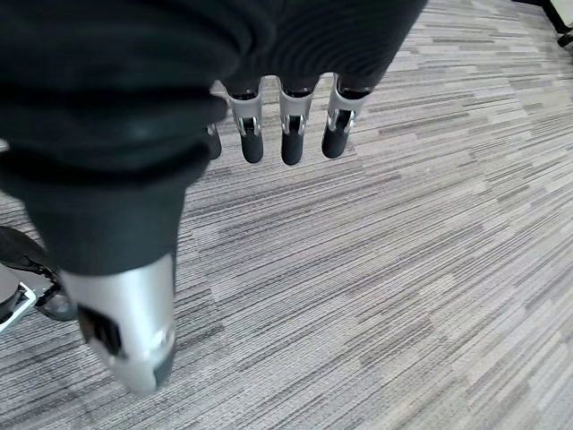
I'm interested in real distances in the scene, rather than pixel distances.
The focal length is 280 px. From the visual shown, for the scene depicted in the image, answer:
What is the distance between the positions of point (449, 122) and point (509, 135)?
0.261 metres

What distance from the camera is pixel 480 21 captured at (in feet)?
3.658

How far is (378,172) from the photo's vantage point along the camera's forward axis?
2.284ft

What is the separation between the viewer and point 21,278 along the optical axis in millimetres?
352

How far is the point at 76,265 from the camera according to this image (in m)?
0.060

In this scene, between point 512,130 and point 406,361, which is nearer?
point 406,361

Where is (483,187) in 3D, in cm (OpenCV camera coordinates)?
(59.7, -11.9, 80.3)

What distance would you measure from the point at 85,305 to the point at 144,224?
0.079ft

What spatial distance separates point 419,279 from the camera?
2.104 feet

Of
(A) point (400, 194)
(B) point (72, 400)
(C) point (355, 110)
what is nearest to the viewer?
(C) point (355, 110)

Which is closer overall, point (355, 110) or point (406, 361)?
point (355, 110)

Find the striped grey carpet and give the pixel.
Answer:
(403, 269)

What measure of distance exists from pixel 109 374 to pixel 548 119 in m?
1.552

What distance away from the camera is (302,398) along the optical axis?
495 mm

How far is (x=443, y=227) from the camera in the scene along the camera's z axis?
711 millimetres

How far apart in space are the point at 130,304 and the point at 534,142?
1.323m

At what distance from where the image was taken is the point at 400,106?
798mm

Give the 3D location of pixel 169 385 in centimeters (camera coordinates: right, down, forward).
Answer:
(-16.0, 24.1, 43.7)
